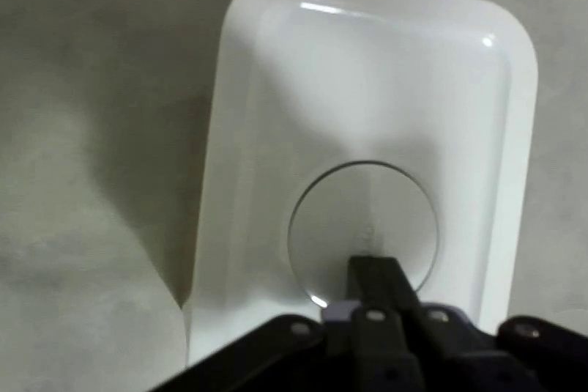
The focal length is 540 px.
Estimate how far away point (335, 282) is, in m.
0.187
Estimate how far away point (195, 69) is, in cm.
31.1
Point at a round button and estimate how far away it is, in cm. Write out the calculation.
Position in the image: (364, 212)
Edges: (289, 242), (435, 217)
Size in pixels = √((435 − 289)² + (242 − 217)²) = 148 px
Actual size ≈ 5.2 cm
Depth = focal length × actual size ÷ size in pixels = 540 × 5.2 ÷ 148 = 19.0 cm
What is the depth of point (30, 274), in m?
0.303
